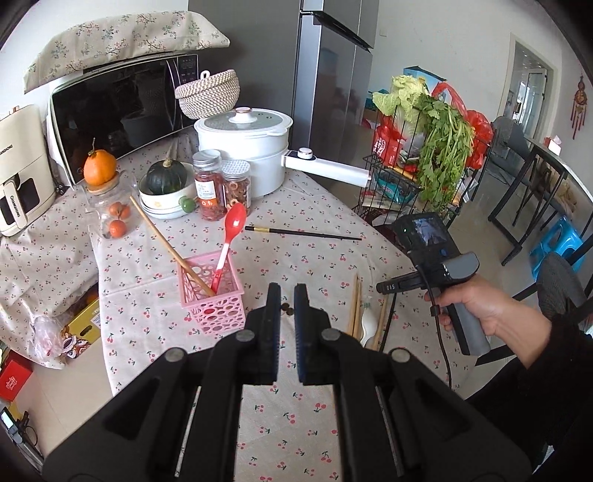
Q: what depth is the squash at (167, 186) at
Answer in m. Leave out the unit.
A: 0.443
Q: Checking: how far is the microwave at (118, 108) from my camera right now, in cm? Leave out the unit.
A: 38.8
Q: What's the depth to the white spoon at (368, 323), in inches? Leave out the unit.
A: 12.3
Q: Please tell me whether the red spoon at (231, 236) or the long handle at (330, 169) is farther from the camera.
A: long handle
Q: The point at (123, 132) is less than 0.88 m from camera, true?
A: yes
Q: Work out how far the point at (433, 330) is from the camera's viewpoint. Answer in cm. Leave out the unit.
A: 30.5
